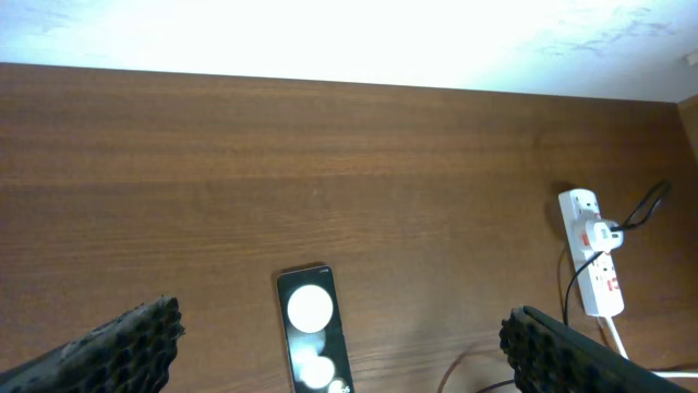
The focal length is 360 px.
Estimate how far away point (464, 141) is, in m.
0.580
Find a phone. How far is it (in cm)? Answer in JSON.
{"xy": [319, 359], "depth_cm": 42.3}
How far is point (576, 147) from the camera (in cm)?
65.9
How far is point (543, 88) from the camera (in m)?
0.644
